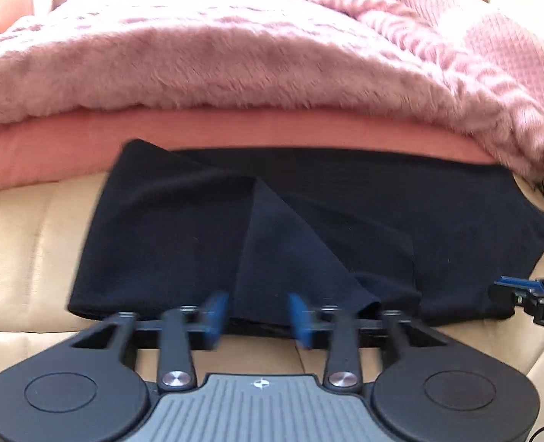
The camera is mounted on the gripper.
I want to know how far the dark navy pants near (191, 233) is from the camera.
Depth: 19.5 cm.
Assess if the salmon sheet near (50, 153) is at a larger distance from the camera than the spot at (115, 254).
Yes
What depth does the camera see the fluffy pink blanket near (221, 51) at?
26.4 cm.
how far away is the spot at (56, 159) from the camera in this shot
That's 23.0 cm.
